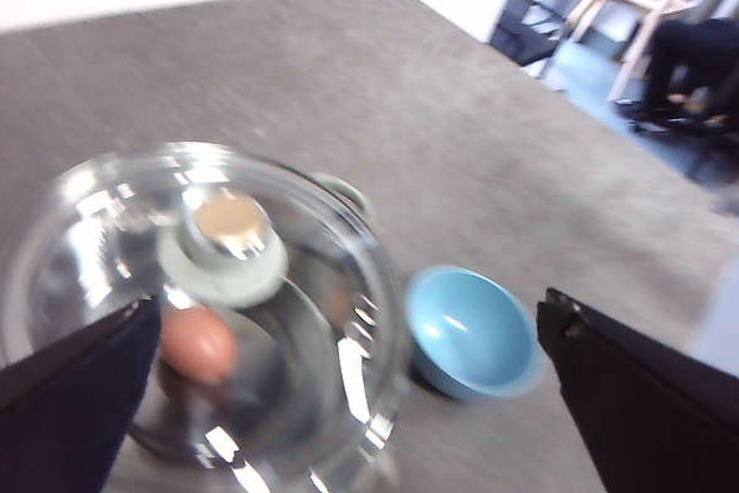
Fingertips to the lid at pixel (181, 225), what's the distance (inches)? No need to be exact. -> Looks like 8 inches.
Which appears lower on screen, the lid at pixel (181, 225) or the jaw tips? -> In the photo, the jaw tips appear lower than the lid at pixel (181, 225).
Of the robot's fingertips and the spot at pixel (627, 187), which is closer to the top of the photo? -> The spot at pixel (627, 187) is closer to the top edge than the robot's fingertips.
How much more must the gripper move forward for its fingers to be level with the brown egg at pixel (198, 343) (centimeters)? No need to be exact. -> Close to 20 centimeters.
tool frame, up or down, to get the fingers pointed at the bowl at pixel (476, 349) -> Go down.
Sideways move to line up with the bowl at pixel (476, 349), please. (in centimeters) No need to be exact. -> 11 centimeters right or so.
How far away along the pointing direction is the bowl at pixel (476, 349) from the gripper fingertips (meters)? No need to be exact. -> The bowl at pixel (476, 349): 0.32 meters.
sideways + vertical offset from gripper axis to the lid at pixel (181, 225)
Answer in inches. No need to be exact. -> The gripper should go 4 inches left and 2 inches down.
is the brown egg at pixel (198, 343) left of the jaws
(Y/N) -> Y
